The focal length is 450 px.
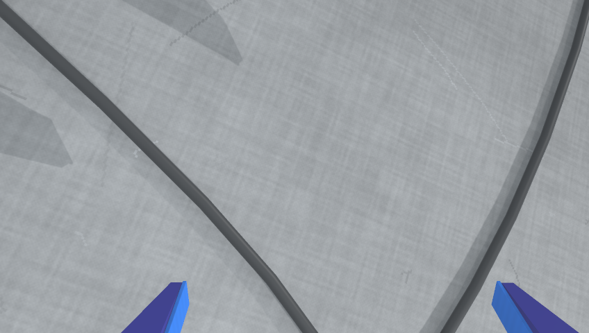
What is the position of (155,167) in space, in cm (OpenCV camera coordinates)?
(-4.1, 0.0, 13.5)

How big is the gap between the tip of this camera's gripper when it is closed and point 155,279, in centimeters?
5.5

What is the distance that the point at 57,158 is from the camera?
127 millimetres

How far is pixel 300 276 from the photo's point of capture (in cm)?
14.0

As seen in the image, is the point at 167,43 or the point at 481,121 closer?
the point at 167,43

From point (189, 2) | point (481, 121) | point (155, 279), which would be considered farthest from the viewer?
point (481, 121)

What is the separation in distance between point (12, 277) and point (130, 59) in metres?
0.070

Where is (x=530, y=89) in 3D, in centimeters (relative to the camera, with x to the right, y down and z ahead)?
(9.6, -3.1, 18.3)

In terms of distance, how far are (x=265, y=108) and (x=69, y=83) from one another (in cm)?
5.9

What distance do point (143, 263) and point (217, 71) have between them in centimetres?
6.4

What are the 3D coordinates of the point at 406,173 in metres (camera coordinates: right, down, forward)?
(0.039, 0.003, 0.159)

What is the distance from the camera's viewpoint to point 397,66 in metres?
0.167

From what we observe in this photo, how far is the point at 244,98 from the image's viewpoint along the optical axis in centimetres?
14.7

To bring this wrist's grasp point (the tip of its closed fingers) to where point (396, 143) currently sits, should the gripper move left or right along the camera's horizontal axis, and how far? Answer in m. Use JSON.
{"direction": "right", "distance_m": 0.026}

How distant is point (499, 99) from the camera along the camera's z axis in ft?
0.583

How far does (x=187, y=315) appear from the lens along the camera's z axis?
0.129 metres

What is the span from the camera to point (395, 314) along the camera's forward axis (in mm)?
147

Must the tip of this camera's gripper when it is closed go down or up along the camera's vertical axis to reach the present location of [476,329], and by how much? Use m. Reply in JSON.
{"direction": "down", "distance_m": 0.026}

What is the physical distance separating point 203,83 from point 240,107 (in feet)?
0.046

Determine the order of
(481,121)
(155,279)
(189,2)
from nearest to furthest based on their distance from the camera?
1. (155,279)
2. (189,2)
3. (481,121)

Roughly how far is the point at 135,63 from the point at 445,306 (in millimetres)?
128

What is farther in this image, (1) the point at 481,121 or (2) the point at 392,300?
(1) the point at 481,121

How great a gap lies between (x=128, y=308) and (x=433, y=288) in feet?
0.318

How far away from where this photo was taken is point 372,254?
14.9 centimetres

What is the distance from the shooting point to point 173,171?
132mm

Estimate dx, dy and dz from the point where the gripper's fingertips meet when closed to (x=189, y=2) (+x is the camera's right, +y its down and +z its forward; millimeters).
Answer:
(-45, -84, 44)
